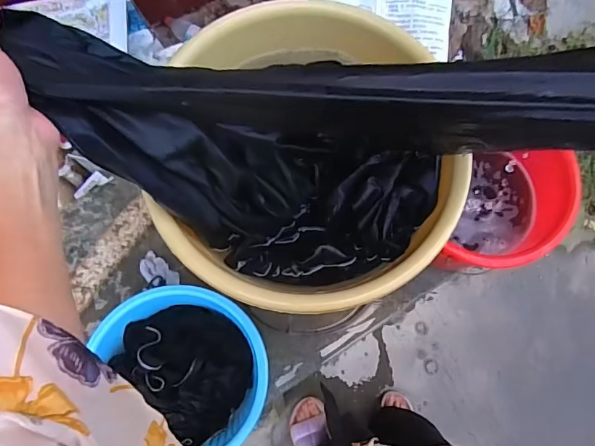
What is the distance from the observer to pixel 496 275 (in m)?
1.525

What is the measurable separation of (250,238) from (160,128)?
0.169 meters

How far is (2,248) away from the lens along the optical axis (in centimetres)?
35.5

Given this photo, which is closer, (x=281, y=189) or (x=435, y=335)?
(x=281, y=189)

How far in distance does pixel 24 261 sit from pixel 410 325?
1314 mm

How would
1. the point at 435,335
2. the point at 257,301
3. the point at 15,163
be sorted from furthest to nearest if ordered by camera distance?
the point at 435,335 → the point at 257,301 → the point at 15,163

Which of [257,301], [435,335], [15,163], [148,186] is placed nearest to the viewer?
[15,163]

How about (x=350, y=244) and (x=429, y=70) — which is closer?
(x=429, y=70)

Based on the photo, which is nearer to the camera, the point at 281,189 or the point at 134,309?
the point at 281,189

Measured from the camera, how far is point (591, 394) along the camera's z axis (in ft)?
5.240

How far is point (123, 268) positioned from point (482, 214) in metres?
0.808

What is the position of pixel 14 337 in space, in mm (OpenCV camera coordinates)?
(-192, 79, 323)

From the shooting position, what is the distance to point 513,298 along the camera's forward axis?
1.569m

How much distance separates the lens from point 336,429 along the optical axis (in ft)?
4.282

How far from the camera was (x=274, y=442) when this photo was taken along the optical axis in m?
1.362

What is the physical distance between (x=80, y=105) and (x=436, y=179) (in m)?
0.378

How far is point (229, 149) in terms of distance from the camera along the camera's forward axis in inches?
18.95

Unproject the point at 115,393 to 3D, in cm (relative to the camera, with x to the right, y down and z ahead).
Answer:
(-14.1, 13.4, 36.2)

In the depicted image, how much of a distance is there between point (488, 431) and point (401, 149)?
1.438 metres

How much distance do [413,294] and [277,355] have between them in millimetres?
344

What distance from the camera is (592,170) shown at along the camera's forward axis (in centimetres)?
157.6

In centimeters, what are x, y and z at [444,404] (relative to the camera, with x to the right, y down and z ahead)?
(49.2, 60.6, 148.6)

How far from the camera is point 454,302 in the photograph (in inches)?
60.01
